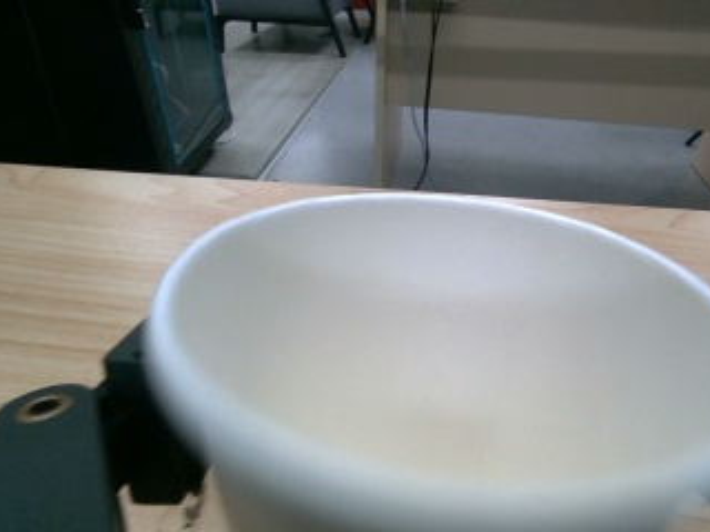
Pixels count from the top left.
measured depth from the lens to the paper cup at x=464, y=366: 11.0 centimeters
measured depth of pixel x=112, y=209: 26.5 centimeters
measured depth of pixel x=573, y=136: 205.6 centimeters
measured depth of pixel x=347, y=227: 11.2 centimeters
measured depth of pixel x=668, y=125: 122.4 centimeters
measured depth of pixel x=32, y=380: 17.4 centimeters
